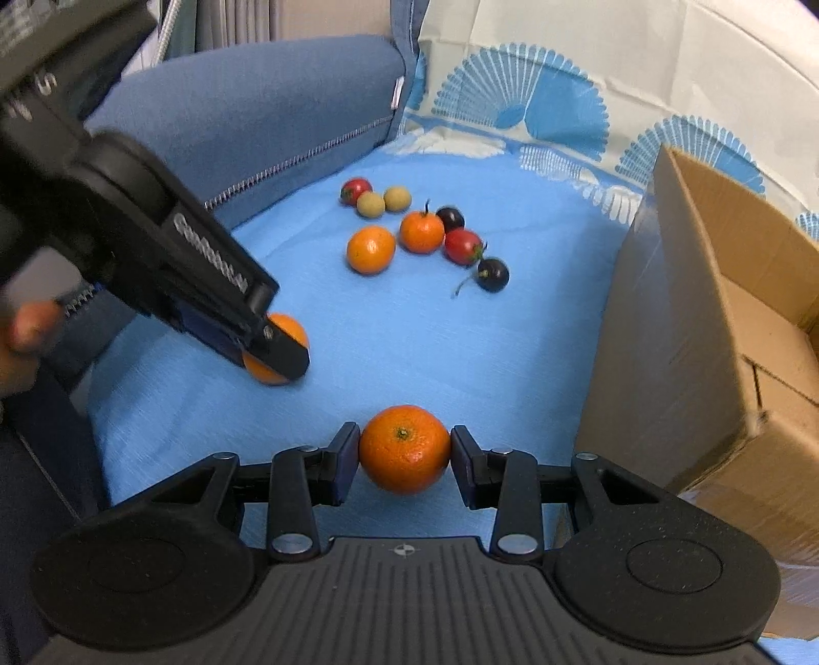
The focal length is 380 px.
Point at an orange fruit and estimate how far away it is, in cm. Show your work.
Pixel: (405, 444)
Edge pixels: (372, 481), (435, 418)
Apparent size = √((435 - 372)² + (481 - 418)²) = 89 px
True size ≈ 3.3 cm
Distance = focal length × true size / apparent size = 380 × 3.3 / 89 = 14.1 cm
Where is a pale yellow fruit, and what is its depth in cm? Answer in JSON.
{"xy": [371, 206], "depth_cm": 34.6}
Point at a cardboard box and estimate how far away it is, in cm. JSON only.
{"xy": [704, 398], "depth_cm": 8.9}
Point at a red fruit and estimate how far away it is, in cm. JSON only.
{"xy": [353, 187], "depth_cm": 35.5}
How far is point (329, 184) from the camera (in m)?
0.411
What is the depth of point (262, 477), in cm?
8.9
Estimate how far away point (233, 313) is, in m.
0.116
